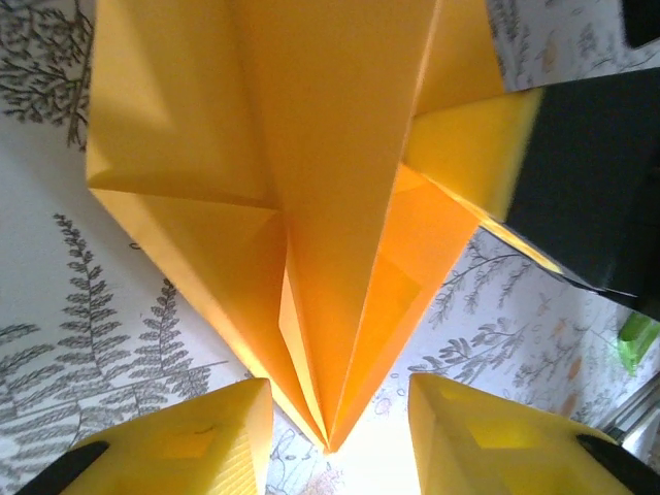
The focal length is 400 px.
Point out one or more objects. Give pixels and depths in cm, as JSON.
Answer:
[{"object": "folded paper", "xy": [339, 206], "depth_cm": 9.3}]

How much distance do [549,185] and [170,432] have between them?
0.337 feet

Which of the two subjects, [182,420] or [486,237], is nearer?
[182,420]

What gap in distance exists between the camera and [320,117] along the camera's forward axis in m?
0.09

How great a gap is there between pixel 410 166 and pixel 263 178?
0.04 meters

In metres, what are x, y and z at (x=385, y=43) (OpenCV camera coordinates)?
(0.009, -0.036, 0.071)

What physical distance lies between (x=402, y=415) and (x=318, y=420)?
0.209ft

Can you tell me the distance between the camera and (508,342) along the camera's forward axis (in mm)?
242

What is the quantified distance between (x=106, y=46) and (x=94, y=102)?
1.1 centimetres

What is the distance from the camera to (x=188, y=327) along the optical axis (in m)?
0.12

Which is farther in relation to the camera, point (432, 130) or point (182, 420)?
point (432, 130)

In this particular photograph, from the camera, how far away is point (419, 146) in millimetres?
120

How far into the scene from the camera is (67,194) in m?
0.09

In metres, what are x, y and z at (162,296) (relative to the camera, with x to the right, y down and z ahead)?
(-0.047, 0.013, 0.110)

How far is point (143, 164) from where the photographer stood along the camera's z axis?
8.5 cm

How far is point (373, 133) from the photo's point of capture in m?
0.08

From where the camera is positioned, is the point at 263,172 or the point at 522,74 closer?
the point at 263,172

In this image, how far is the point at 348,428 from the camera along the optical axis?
0.505ft
